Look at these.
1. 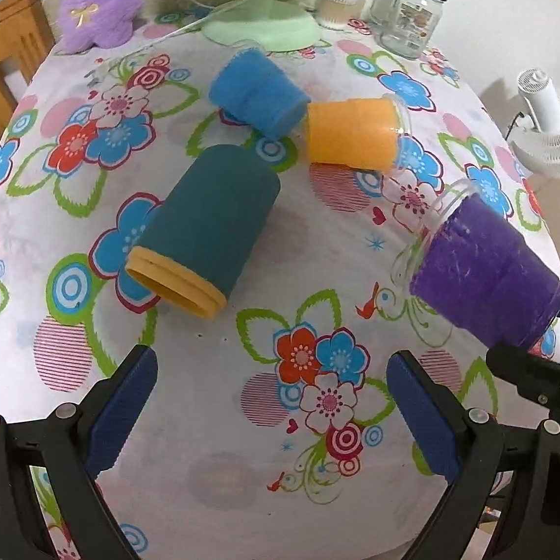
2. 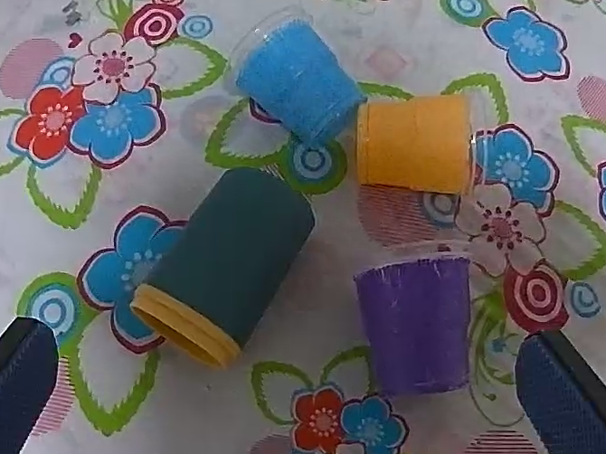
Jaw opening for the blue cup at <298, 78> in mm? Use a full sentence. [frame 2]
The breadth of the blue cup at <298, 78> is about 82 mm.

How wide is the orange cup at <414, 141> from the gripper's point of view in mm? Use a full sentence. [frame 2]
The orange cup at <414, 141> measures 74 mm across.

